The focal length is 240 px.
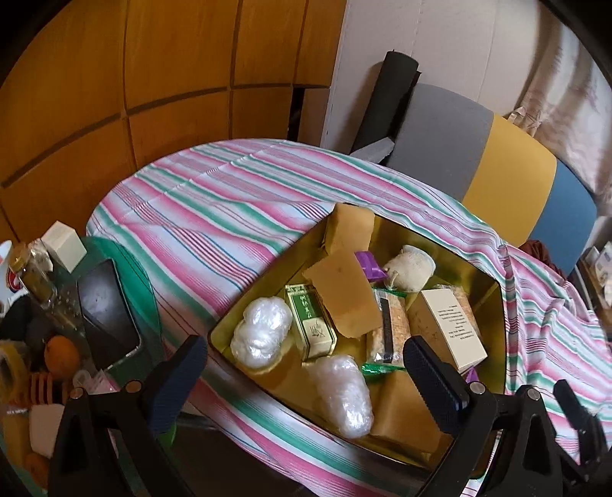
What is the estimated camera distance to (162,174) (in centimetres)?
43.6

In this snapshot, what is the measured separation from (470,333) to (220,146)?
686 mm

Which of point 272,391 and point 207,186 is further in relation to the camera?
point 207,186

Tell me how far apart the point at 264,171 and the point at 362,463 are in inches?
20.51

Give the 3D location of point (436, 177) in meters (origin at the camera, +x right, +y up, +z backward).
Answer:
(0.565, 0.381, -0.834)

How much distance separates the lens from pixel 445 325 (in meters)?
0.195

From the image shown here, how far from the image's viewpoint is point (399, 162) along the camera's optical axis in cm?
89.8

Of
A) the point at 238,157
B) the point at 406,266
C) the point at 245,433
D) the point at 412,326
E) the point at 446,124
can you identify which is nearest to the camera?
the point at 245,433

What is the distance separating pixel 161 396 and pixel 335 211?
0.878ft

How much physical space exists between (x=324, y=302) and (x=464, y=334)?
0.148 meters

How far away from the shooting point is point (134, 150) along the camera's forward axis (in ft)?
1.461

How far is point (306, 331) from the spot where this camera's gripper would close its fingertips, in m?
0.071

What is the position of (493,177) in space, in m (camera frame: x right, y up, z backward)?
(0.785, 0.373, -0.679)

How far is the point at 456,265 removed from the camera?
286mm

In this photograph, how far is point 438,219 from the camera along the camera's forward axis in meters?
0.430

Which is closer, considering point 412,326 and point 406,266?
point 412,326

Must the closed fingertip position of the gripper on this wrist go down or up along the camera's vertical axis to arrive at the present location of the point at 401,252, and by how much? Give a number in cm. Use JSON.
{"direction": "up", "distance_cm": 5.5}

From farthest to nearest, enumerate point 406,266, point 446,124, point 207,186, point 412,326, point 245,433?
point 446,124
point 207,186
point 406,266
point 412,326
point 245,433

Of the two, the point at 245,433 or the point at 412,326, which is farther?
the point at 412,326

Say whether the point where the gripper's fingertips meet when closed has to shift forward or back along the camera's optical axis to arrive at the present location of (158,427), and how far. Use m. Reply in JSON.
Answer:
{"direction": "back", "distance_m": 0.078}

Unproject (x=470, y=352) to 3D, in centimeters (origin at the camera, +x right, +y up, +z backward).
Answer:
(15.9, -8.2, -17.3)

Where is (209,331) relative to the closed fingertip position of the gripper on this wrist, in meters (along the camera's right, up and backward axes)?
(-0.072, -0.015, -0.036)

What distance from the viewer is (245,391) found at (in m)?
0.184

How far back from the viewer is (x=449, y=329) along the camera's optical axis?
0.191 m

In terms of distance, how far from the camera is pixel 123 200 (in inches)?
14.16

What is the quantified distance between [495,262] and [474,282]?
0.472 ft

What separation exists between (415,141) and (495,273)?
0.747 meters
